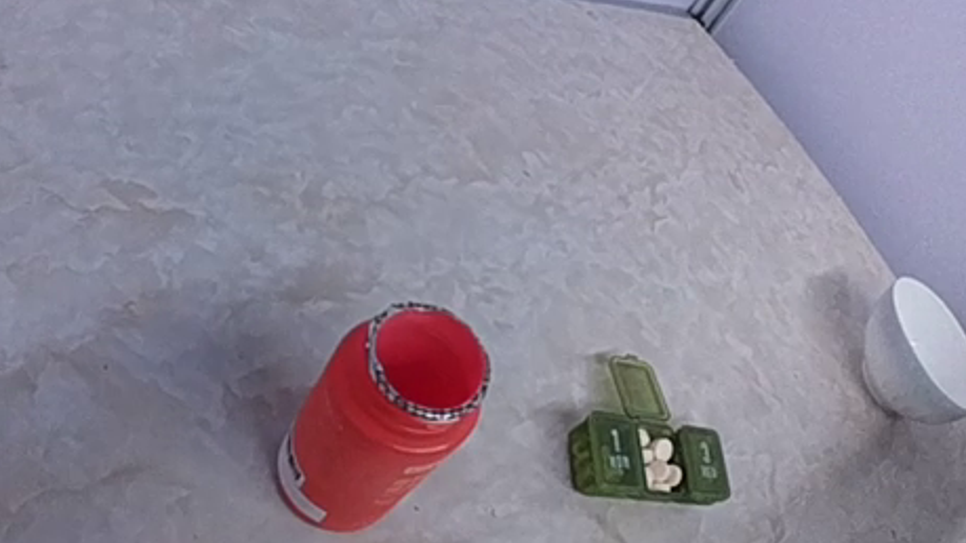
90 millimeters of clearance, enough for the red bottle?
yep

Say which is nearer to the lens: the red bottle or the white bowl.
the red bottle

